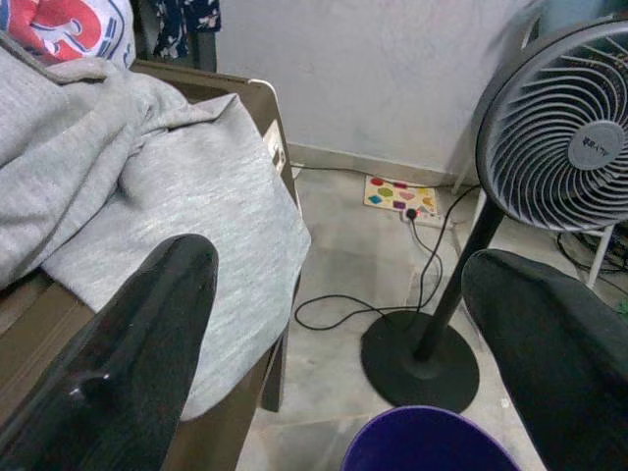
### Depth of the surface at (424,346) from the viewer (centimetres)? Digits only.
94

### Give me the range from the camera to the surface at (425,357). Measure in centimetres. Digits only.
96

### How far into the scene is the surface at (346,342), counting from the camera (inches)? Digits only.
40

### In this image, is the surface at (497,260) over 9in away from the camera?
no

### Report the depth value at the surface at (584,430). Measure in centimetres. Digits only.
6

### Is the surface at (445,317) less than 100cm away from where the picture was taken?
yes

